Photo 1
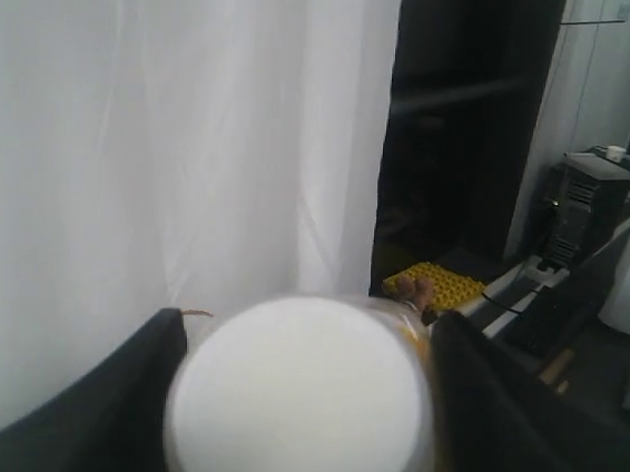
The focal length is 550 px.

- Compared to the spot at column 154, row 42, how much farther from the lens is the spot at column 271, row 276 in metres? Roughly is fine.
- 0.3 m behind.
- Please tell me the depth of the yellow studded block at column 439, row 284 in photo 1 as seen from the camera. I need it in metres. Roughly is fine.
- 2.5 m.
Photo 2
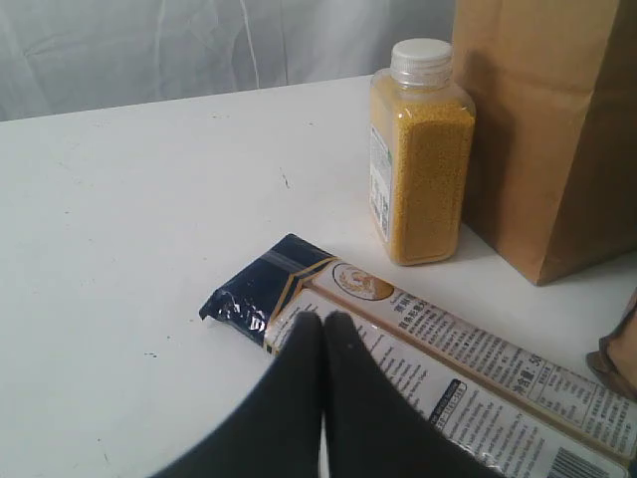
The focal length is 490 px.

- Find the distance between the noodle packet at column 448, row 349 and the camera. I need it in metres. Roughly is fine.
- Maybe 0.3 m.
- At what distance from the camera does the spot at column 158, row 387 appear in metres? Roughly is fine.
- Depth: 0.3 m.
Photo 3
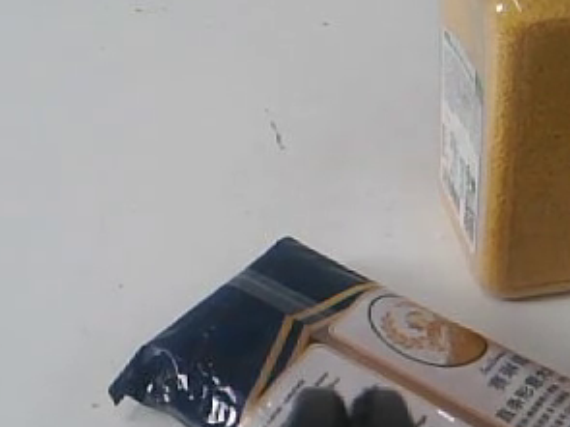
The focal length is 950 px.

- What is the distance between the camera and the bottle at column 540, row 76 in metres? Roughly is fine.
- Looks like 0.3 m.
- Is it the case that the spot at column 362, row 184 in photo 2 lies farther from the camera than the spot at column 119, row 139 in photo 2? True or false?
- false
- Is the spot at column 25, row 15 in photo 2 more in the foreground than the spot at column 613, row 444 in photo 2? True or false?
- false
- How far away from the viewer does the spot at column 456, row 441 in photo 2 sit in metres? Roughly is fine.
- I'd estimate 0.2 m.
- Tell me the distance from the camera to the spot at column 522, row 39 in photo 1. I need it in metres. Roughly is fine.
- 2.4 m.
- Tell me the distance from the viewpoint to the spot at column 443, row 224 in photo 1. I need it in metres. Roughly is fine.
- 3.0 m, roughly.
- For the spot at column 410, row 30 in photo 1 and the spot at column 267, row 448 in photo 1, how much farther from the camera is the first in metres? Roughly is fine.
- Roughly 2.2 m farther from the camera.
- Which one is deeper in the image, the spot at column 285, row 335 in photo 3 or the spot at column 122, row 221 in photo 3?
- The spot at column 122, row 221 in photo 3 is the more distant one.
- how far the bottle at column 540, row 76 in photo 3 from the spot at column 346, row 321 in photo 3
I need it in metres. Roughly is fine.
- I'd say 0.1 m.
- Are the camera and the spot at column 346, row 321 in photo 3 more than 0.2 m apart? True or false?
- true
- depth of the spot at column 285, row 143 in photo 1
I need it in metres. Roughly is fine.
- I'd say 0.8 m.
